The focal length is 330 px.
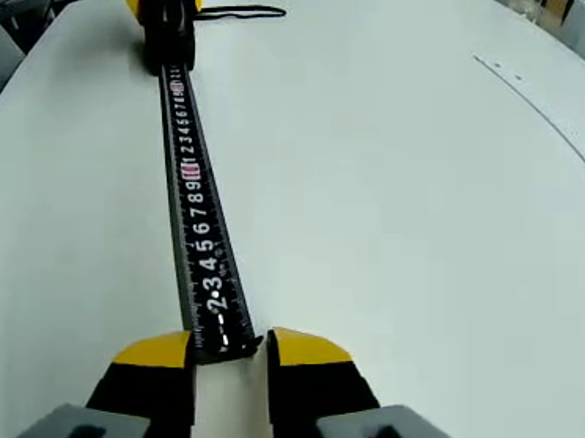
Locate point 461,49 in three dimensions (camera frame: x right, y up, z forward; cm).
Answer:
(23.8, 21.3, 36.4)

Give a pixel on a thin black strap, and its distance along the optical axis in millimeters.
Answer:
(236,11), 364 millimeters

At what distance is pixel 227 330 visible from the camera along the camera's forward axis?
121 mm

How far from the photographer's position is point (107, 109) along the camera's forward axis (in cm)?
22.2

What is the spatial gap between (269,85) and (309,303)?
18.2 centimetres

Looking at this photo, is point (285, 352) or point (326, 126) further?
point (326, 126)

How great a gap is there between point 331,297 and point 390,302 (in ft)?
0.10

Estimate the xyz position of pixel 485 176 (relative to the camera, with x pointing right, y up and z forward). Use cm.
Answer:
(14.1, 2.5, 21.2)

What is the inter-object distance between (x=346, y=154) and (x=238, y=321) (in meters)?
0.13

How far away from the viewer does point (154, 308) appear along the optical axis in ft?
0.45

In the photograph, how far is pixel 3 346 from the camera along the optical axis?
107mm

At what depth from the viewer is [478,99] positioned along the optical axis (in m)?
0.28

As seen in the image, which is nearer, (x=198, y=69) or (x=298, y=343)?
(x=298, y=343)

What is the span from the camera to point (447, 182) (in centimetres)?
20.4

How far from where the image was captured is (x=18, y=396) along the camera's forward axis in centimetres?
9.6

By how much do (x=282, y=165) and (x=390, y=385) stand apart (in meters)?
0.14

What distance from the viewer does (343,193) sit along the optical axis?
0.19 m

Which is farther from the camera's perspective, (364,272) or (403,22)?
(403,22)
